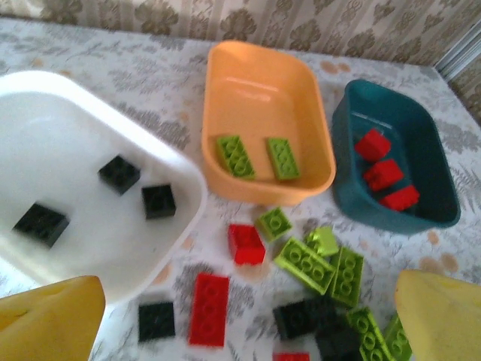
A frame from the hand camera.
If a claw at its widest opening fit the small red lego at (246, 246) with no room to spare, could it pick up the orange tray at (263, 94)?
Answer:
no
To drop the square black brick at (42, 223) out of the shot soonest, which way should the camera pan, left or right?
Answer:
right
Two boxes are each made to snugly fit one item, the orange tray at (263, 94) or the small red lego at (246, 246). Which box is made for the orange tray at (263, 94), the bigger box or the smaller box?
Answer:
the bigger box
